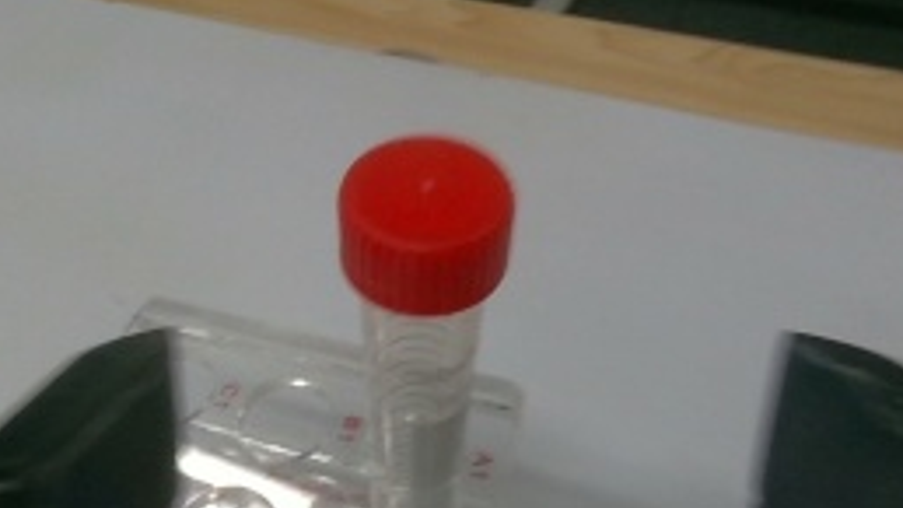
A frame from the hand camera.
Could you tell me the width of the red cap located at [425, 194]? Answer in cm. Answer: I'd estimate 1.9 cm.
